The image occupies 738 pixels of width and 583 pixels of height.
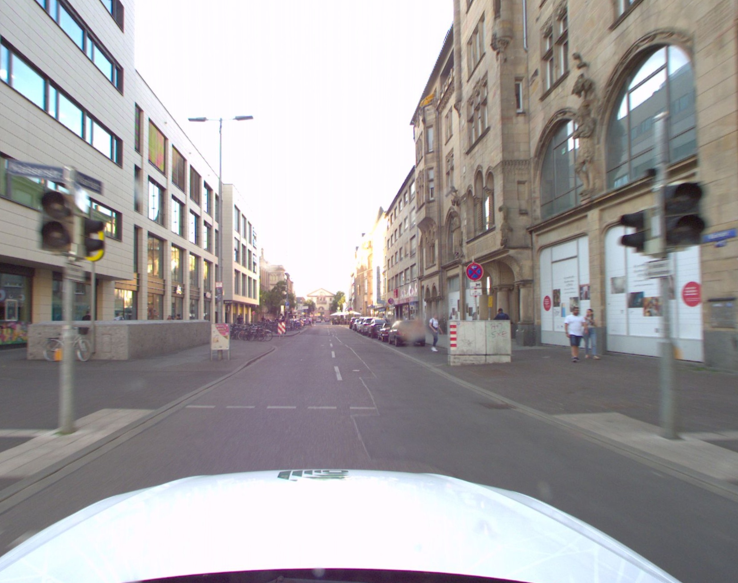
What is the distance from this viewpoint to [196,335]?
21119 mm

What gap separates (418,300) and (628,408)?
36.5 metres

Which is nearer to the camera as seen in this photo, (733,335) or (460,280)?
(733,335)

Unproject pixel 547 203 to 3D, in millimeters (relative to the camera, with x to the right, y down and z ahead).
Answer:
(7568, -3773, 20452)

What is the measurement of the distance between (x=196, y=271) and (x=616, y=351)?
40.1m

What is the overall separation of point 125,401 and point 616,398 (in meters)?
9.25

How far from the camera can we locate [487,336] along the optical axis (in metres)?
14.6

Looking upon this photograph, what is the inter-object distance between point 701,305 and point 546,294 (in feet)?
26.0

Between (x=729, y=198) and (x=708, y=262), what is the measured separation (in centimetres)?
147

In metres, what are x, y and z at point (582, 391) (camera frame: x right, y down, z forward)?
(4.30, 2.07, 9.63)

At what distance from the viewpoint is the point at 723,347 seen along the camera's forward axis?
11121 millimetres

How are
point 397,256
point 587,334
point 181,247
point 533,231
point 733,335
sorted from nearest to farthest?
point 733,335, point 587,334, point 533,231, point 181,247, point 397,256

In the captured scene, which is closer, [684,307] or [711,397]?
[711,397]

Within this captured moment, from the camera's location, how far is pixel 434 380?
1175 cm

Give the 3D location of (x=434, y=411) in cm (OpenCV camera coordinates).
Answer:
(107, 205, 763)

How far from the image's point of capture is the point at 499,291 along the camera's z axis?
23.6 meters

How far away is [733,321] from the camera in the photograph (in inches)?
426

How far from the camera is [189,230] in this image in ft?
134

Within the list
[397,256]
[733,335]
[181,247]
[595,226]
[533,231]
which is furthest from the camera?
[397,256]

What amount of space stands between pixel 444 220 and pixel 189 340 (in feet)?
73.3

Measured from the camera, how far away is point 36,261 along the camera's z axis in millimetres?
16262

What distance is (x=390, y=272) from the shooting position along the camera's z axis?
207 feet

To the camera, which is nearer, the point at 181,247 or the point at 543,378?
the point at 543,378
